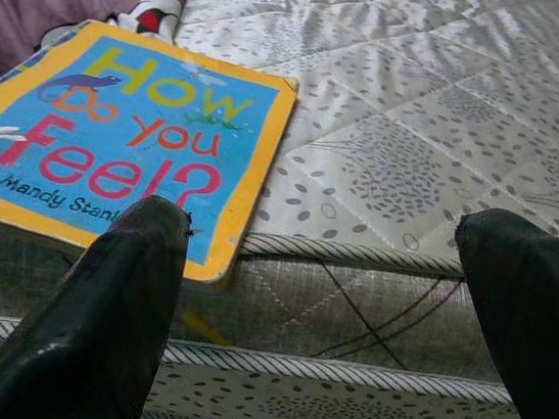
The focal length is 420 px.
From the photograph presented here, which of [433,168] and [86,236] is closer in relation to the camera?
[86,236]

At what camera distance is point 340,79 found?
0.36 meters

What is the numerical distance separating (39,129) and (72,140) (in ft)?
0.06

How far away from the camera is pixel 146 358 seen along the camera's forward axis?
0.07 m

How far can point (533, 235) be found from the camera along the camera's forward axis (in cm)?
7.5

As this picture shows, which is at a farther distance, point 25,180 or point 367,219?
point 367,219

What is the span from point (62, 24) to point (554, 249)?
344 mm

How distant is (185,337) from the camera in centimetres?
23.6

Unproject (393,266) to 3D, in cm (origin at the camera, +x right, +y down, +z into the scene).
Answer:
(6.2, 3.1, 22.5)

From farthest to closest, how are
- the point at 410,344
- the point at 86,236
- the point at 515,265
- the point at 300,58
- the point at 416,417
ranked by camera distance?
1. the point at 300,58
2. the point at 416,417
3. the point at 410,344
4. the point at 86,236
5. the point at 515,265

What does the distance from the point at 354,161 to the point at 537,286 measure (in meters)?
0.21

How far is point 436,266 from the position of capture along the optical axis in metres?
0.23

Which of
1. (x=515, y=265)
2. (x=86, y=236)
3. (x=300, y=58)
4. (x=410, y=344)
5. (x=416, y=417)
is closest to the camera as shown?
(x=515, y=265)

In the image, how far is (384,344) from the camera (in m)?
0.23

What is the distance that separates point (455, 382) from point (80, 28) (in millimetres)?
351

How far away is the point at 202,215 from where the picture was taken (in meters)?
0.22

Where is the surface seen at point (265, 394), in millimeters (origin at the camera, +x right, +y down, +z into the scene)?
(-9, 117, 267)

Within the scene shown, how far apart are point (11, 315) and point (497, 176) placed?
31.7 cm

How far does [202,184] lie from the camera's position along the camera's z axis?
233mm

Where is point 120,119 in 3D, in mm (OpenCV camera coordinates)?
(-97, -55, 256)

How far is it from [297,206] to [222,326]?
3.11 inches

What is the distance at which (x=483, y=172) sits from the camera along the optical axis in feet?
0.96
